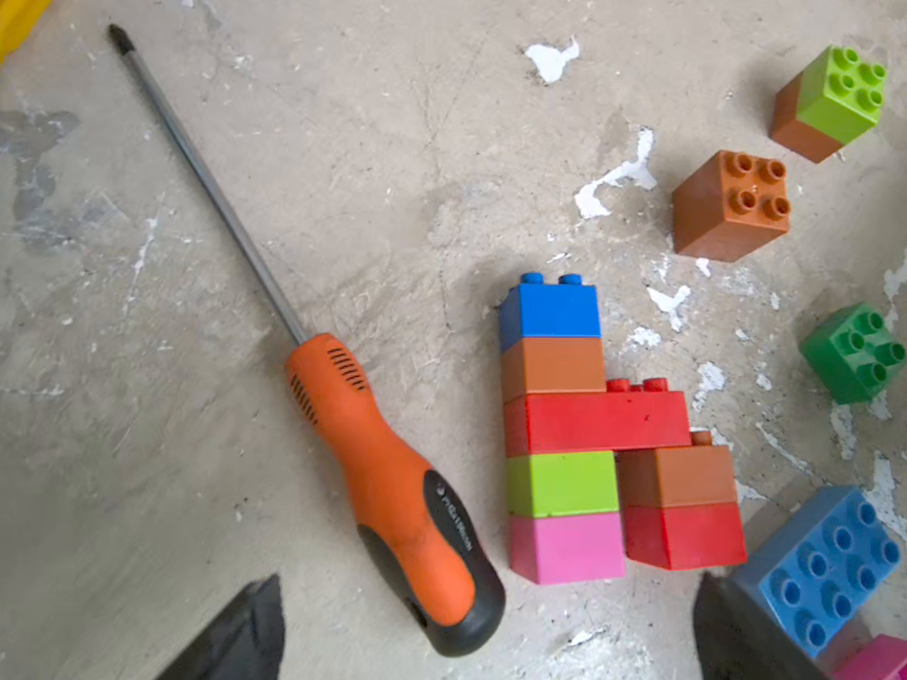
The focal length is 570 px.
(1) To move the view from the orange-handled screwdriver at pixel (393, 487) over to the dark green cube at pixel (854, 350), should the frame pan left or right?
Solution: right
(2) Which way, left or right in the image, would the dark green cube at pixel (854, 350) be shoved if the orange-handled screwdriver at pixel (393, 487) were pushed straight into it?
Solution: right
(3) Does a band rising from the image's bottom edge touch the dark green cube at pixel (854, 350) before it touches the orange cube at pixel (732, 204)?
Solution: yes
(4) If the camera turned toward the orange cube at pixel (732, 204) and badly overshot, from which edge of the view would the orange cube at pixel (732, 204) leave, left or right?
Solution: left
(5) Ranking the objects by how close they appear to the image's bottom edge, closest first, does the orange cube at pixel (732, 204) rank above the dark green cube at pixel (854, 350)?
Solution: no
